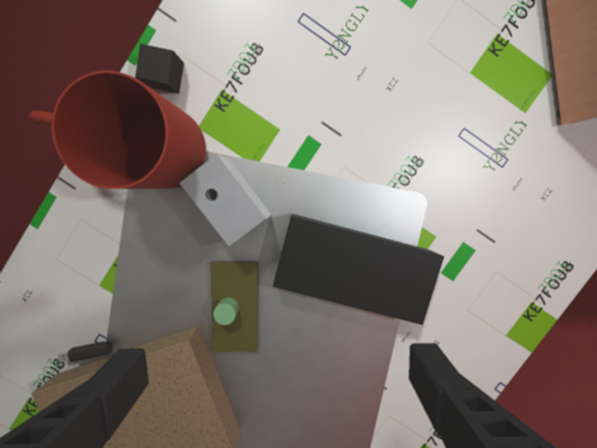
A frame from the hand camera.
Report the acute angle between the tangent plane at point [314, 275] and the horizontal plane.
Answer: roughly 0°
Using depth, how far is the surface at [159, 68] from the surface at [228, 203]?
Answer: roughly 14 cm
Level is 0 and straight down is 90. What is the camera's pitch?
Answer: roughly 84°
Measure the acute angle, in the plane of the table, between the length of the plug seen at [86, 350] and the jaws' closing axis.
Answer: roughly 10°
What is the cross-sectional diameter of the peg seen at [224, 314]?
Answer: roughly 2 cm
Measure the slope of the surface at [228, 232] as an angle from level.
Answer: roughly 0°
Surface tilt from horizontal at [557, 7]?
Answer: roughly 70°
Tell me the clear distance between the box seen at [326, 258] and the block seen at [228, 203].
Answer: roughly 2 cm
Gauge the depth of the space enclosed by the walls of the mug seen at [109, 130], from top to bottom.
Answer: roughly 9 cm
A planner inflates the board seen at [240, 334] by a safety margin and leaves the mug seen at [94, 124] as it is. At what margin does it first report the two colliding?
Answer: roughly 8 cm
